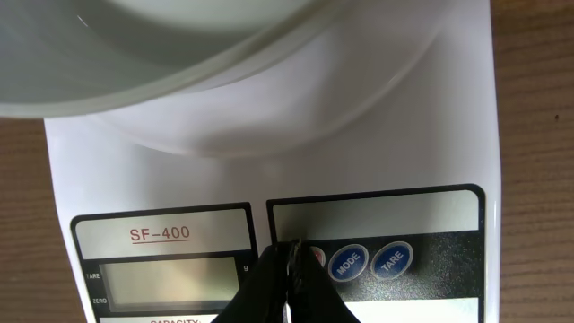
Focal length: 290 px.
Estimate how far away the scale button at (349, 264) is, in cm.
10.0
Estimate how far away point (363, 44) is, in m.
0.08
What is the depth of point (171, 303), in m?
0.11
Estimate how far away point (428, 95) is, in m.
0.09
